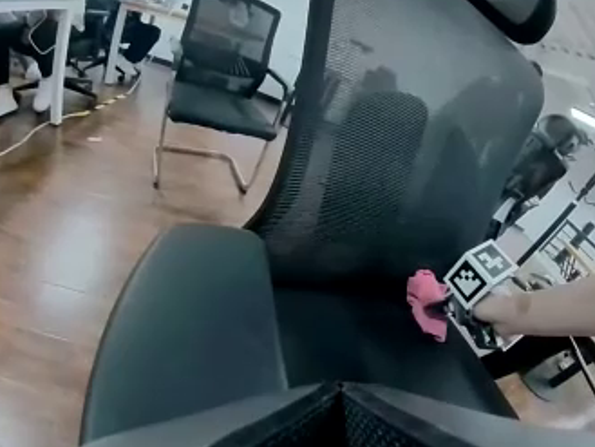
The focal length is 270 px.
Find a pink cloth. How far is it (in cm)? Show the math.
Location: (425, 290)
Edges: (426, 270), (426, 332)
Apparent size = 332 - 270 = 62 px
True size ≈ 11.8 cm
Distance from the camera = focal length × true size / apparent size = 270 × 11.8 / 62 = 51.4 cm
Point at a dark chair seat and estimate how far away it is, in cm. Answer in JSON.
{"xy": [199, 105], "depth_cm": 102.1}
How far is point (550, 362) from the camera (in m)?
1.643
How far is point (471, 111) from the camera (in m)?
0.382
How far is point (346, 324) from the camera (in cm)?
43.9
